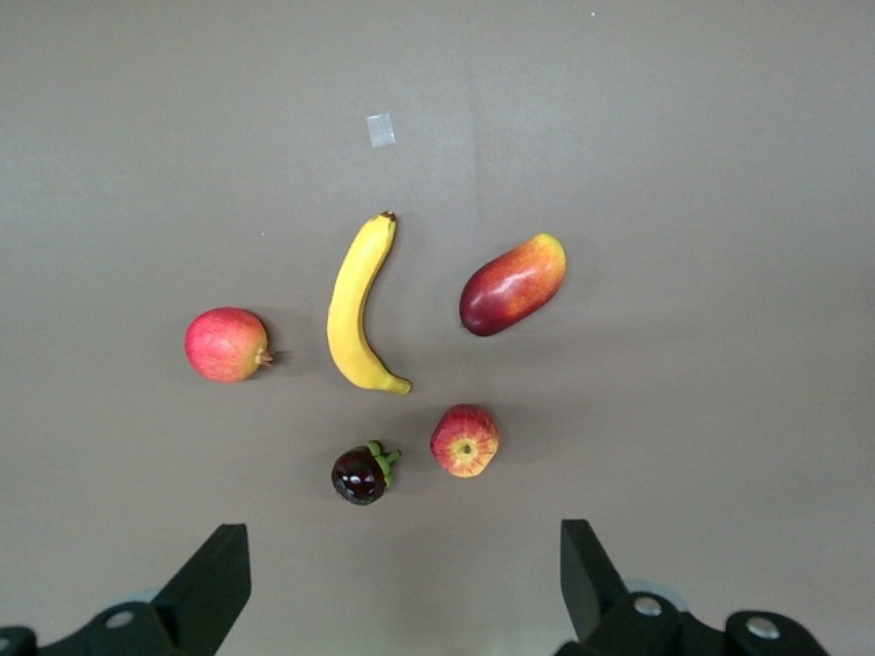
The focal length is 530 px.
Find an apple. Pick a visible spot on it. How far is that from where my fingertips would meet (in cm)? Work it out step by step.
Where the fingertips would meet: pixel (408, 534), depth ≈ 16.4 cm
Apple: pixel (465, 440), depth ≈ 53.2 cm
Ahead = object depth - fingertip depth = 53.2 - 16.4 = 36.8 cm
Right of the fingertips ≈ 3.4 cm
Down from the fingertips ≈ 4.5 cm
Straight-line distance = √(ahead² + right² + down²) = √(36.8² + 3.4² + 4.5²) = 37.2 cm
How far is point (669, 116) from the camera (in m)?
0.52
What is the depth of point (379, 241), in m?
0.53
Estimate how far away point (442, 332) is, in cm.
57.4
